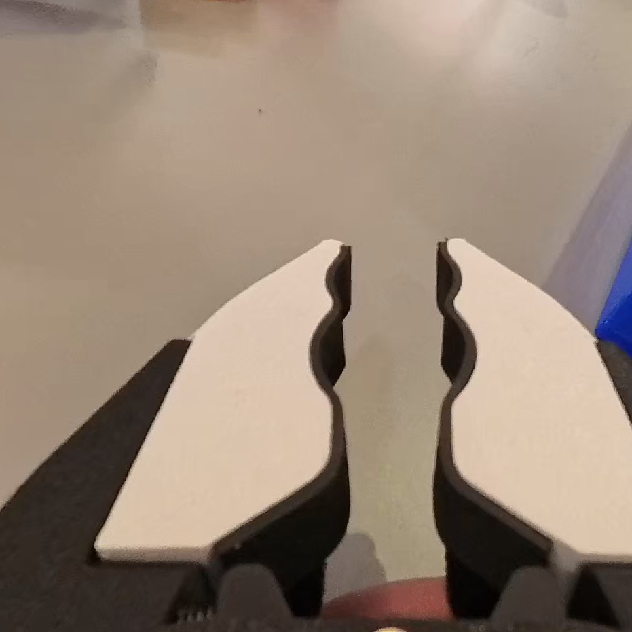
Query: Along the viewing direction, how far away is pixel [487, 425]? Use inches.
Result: Around 3.0 inches
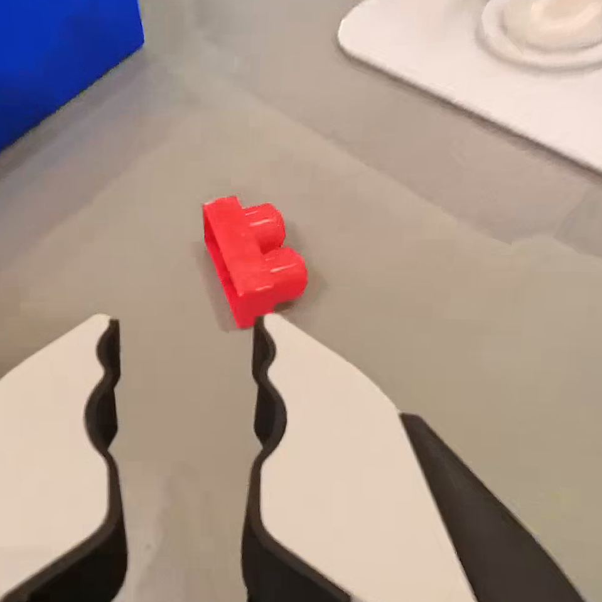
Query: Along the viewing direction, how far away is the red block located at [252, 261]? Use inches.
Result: Around 10.0 inches
